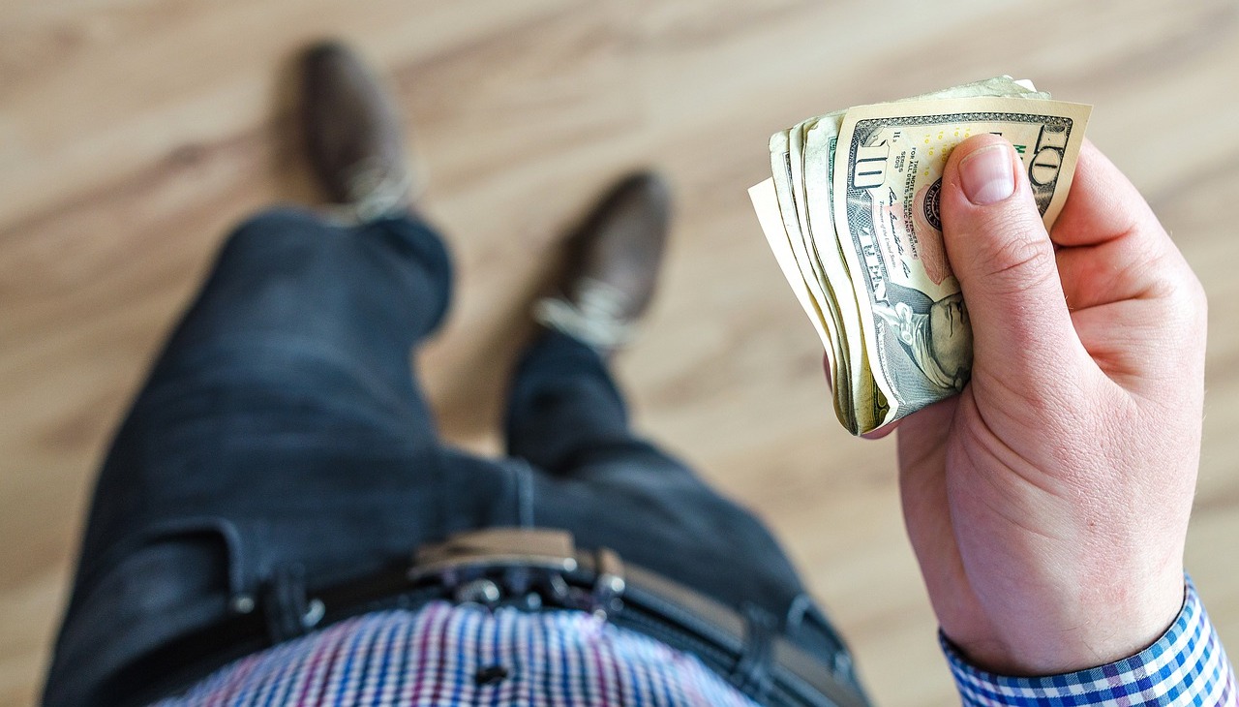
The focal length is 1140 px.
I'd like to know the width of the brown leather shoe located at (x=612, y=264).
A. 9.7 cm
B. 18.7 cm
A
